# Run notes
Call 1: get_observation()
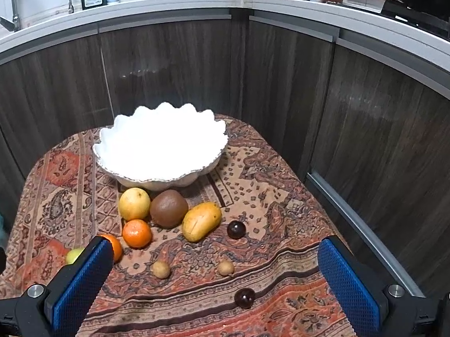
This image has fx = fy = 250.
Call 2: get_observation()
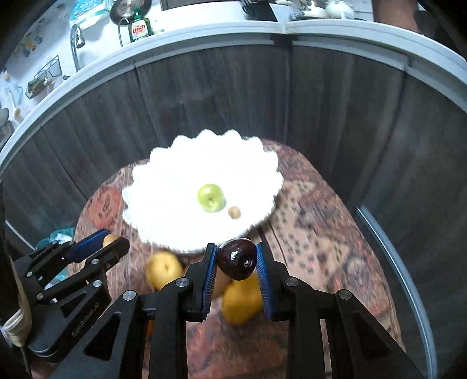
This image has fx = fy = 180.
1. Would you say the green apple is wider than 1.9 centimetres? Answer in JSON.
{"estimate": true}
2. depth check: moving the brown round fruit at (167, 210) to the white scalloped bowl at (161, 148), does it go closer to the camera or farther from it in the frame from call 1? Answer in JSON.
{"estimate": "farther"}
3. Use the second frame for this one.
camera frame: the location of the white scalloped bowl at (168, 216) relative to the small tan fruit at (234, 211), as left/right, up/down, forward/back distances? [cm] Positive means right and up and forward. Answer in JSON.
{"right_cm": -12.1, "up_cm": -1.2, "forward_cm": 2.4}
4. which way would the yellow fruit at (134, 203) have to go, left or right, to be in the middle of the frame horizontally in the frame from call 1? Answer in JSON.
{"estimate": "right"}
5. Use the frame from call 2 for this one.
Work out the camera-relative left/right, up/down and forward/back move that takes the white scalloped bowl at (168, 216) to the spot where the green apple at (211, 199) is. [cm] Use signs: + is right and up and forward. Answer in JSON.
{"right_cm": 8.5, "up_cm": 3.1, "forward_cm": -2.3}
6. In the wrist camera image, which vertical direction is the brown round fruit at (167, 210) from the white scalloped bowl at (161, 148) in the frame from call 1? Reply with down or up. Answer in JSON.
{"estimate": "down"}
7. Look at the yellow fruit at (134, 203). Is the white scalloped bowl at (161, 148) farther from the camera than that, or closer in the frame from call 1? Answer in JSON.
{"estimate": "farther"}
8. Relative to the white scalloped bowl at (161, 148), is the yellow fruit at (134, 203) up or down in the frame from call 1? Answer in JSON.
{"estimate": "down"}
